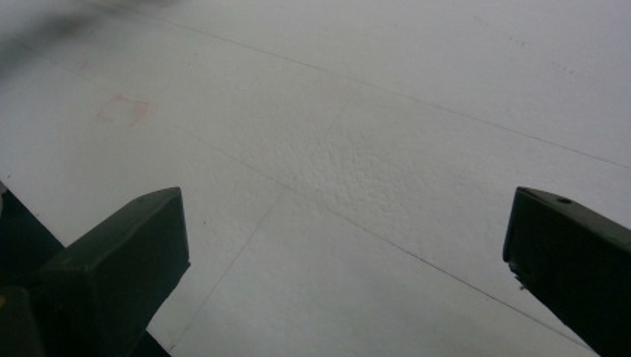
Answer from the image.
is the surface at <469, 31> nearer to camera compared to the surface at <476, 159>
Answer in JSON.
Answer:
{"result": false}
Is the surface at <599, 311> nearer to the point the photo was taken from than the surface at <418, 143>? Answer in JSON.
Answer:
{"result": true}
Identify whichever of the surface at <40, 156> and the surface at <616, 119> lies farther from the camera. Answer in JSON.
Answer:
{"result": "surface at <40, 156>"}
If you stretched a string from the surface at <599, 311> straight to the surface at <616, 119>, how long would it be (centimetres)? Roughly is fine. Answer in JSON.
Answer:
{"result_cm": 17}
